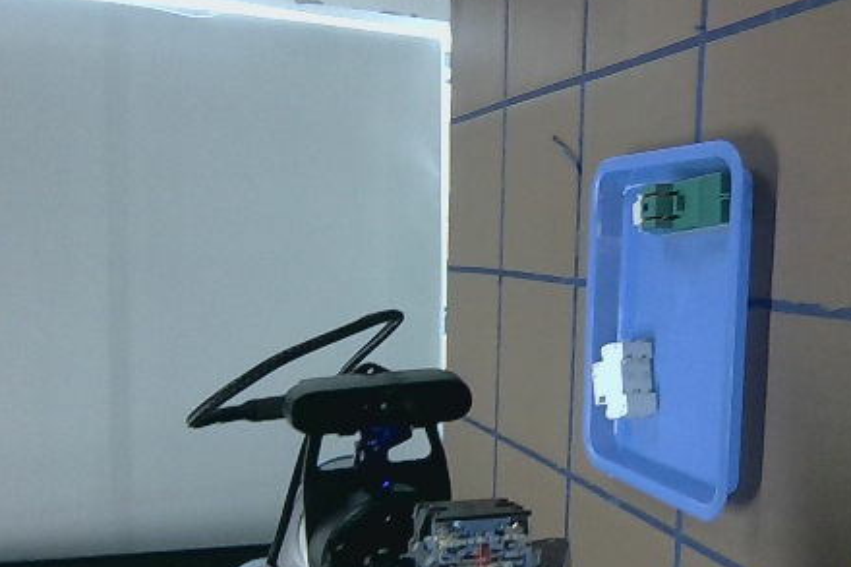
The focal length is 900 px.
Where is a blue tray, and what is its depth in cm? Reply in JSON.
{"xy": [670, 289], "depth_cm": 88.7}
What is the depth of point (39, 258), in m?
2.054
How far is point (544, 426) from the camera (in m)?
1.159
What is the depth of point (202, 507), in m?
2.245
